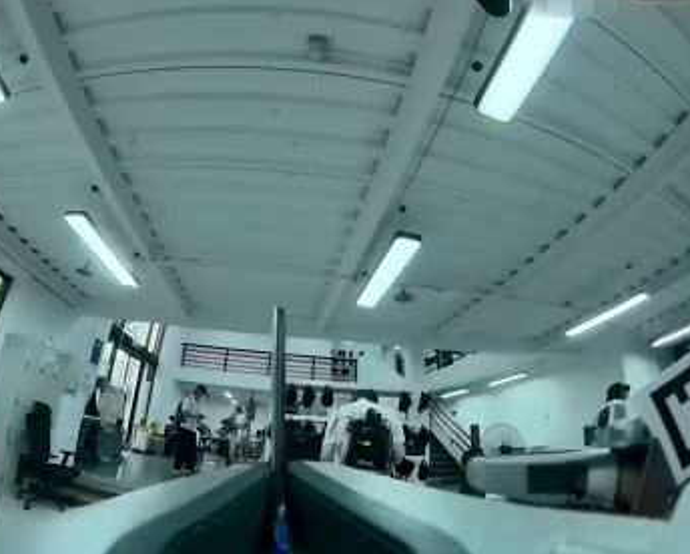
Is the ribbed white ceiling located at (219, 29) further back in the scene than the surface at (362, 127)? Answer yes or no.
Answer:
no
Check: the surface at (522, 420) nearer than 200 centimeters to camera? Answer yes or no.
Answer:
no
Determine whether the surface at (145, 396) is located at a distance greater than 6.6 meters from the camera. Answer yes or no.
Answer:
no
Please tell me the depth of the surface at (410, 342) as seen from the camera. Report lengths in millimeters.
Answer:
I'd estimate 4332 millimeters.
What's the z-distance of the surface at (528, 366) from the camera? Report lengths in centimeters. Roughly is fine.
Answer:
Somewhere near 509 centimeters.
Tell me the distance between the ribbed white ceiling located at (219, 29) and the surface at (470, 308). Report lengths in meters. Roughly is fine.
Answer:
About 3.77 meters.
